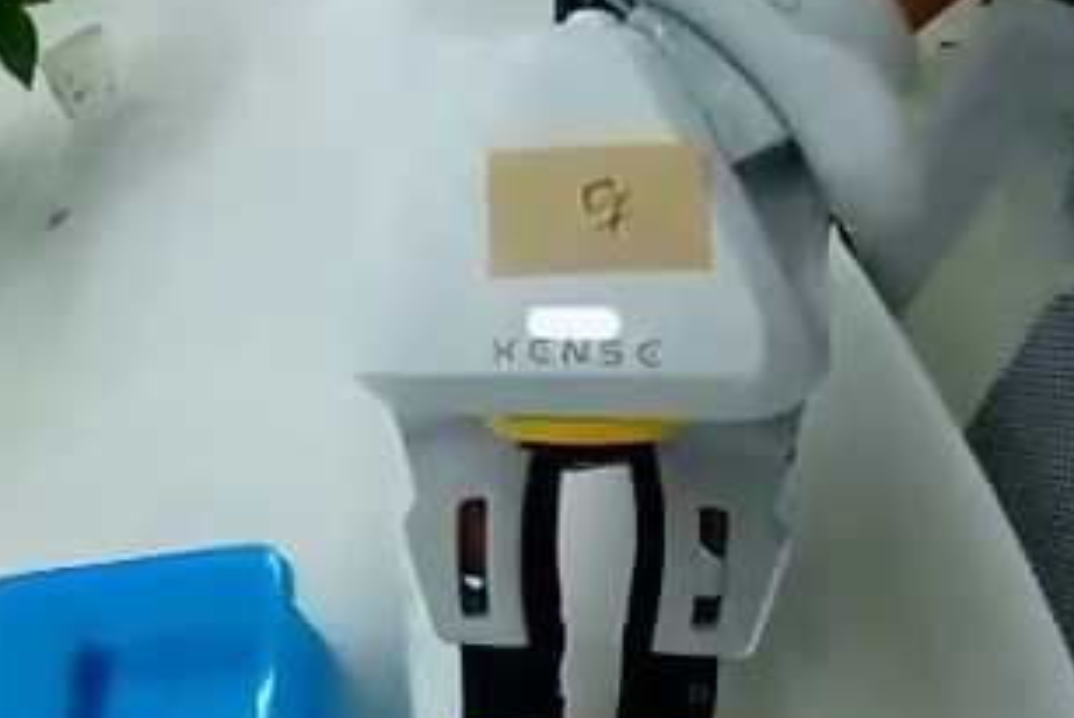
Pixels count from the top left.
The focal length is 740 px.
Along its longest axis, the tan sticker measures 2.5 centimeters.
